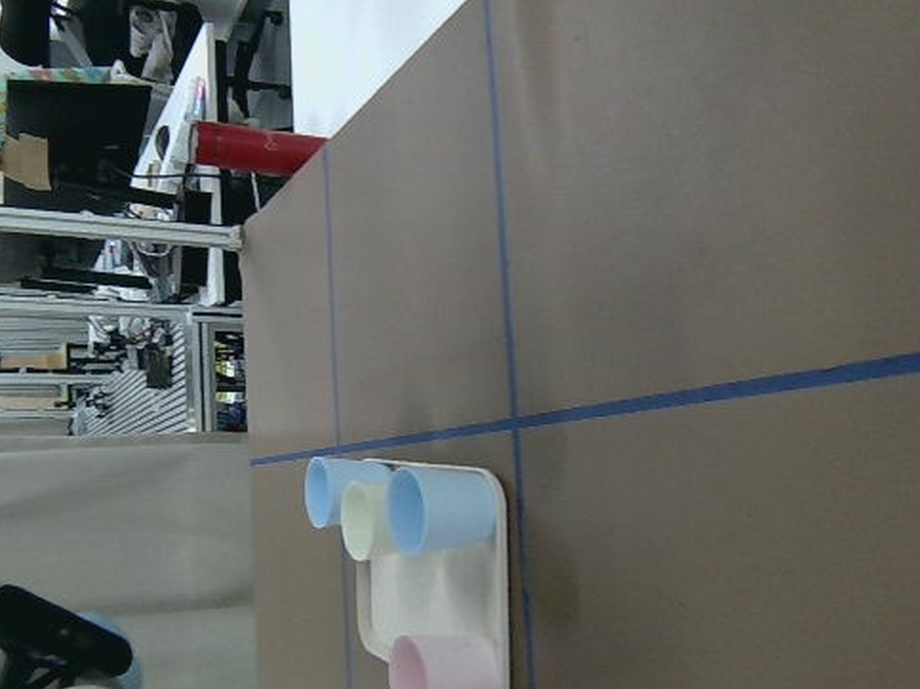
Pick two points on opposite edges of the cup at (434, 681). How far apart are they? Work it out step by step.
Real span ≈ 9.7 cm
Opposite edges: (389, 681), (500, 681)
Span in pixels = 500 - 389 = 111 px
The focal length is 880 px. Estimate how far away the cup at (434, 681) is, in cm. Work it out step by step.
Depth = focal length × real span / span in pixels = 880 × 9.7 / 111 = 76.9 cm
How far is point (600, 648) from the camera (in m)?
0.650
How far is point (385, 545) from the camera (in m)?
0.823
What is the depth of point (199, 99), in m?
2.181
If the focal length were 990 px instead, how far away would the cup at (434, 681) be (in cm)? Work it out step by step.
Depth = focal length × real span / span in pixels = 990 × 9.7 / 111 = 86.5 cm
